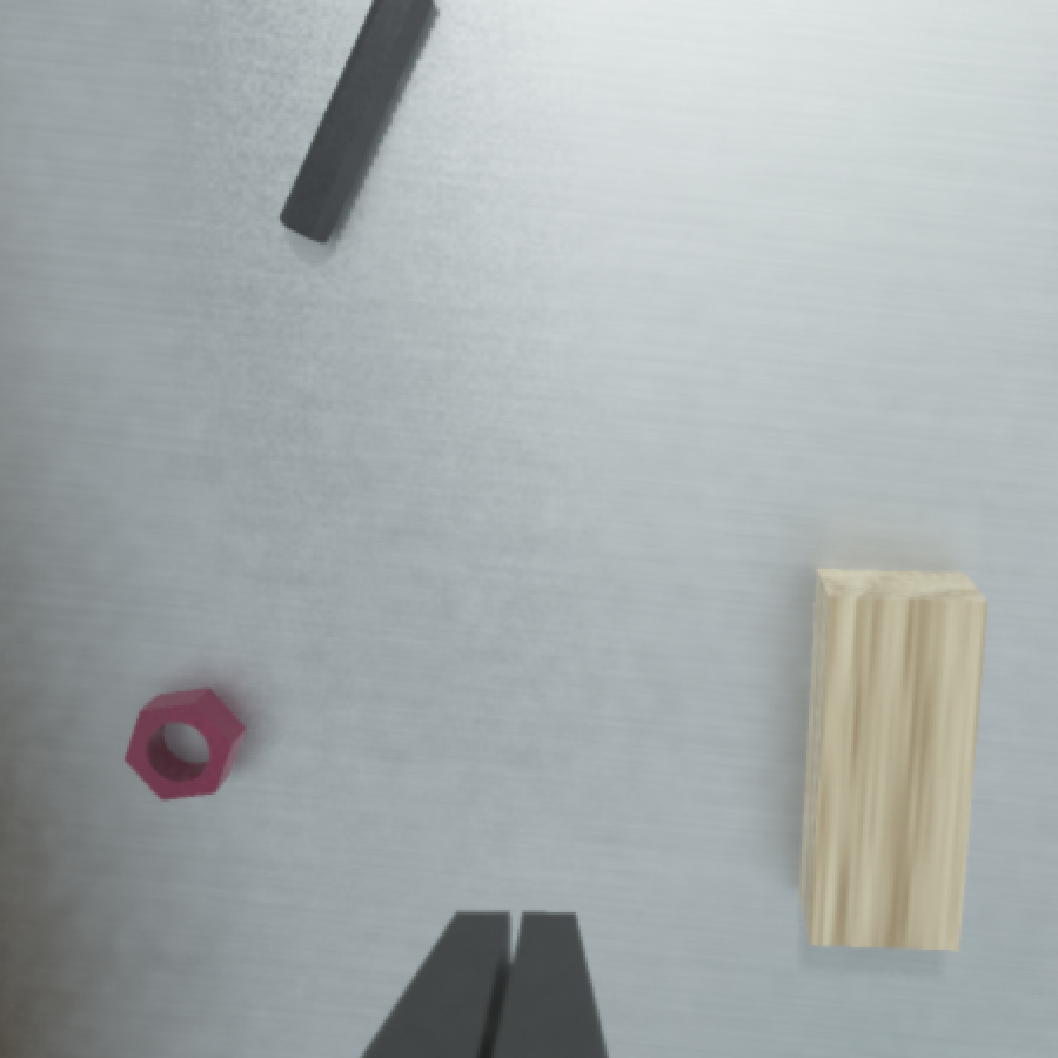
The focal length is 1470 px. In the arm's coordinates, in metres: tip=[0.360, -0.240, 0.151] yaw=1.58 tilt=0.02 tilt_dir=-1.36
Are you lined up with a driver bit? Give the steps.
Driver bit: at (353, 116)
Spot straight below the gripper: (588, 600)
Gap right in the image ~ -0.034 m
Gap up in the image ~ 0.076 m
Image right, in the arm's axes = (cos(yaw), sin(yaw)) = (cos(1.58), sin(1.58)) = (-0.009, 1.000)
Image up, in the arm's axes = (-sin(yaw), cos(yaw)) = (-1.000, -0.009)
Move = gap right * image right + gap up * image up = -0.034 * (-0.009, 1.000) + 0.076 * (-1.000, -0.009) = (-0.076, -0.035) m
Target = tip + move = (0.360, -0.240) + (-0.076, -0.035) = (0.284, -0.275) m
Length of the move = sqrt((-0.076)**2 + (-0.035)**2) = 0.084 m
Lined up (within 0.02 m)? 0.084 >= 0.02, so no
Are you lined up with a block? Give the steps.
Block: at (889, 758)
Spot straight below the gripper: (588, 600)
Gap right in the image ~ 0.048 m
Gap up in the image ~ -0.020 m
Image right, in the arm's axes = (cos(yaw), sin(yaw)) = (cos(1.58), sin(1.58)) = (-0.009, 1.000)
Image up, in the arm's axes = (-sin(yaw), cos(yaw)) = (-1.000, -0.009)
Move = gap right * image right + gap up * image up = 0.048 * (-0.009, 1.000) + (-0.020) * (-1.000, -0.009) = (0.020, 0.048) m
Target = tip + move = (0.360, -0.240) + (0.020, 0.048) = (0.380, -0.192) m
Length of the move = sqrt(0.020**2 + 0.048**2) = 0.052 m
Lined up (within 0.02 m)? 0.052 >= 0.02, so no
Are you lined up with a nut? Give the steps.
Nut: at (165, 765)
Spot straight below the gripper: (588, 600)
Gap right in the image ~ -0.071 m
Gap up in the image ~ -0.028 m
Image right, in the arm's axes = (cos(yaw), sin(yaw)) = (cos(1.58), sin(1.58)) = (-0.009, 1.000)
Image up, in the arm's axes = (-sin(yaw), cos(yaw)) = (-1.000, -0.009)
Move = gap right * image right + gap up * image up = -0.071 * (-0.009, 1.000) + (-0.028) * (-1.000, -0.009) = (0.029, -0.071) m
Target = tip + move = (0.360, -0.240) + (0.029, -0.071) = (0.389, -0.311) m
Length of the move = sqrt(0.029**2 + (-0.071)**2) = 0.077 m
Lined up (within 0.02 m)? 0.077 >= 0.02, so no
